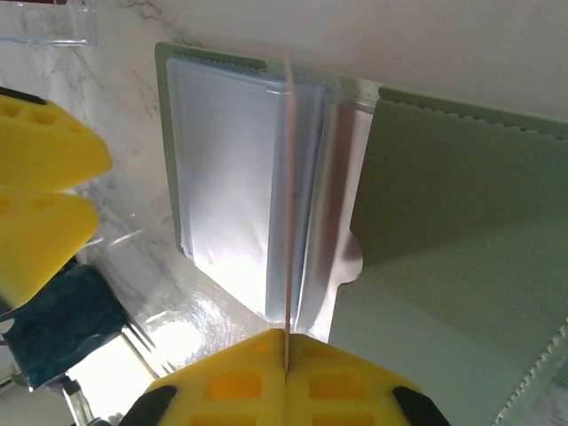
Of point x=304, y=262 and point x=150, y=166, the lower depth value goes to point x=304, y=262.
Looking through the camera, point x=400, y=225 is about 10 cm away.
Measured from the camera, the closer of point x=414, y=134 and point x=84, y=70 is point x=414, y=134.
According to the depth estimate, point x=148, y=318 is 29 cm from the camera.
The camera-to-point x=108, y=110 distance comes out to 21 cm.
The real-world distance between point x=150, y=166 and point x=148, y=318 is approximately 15 cm.
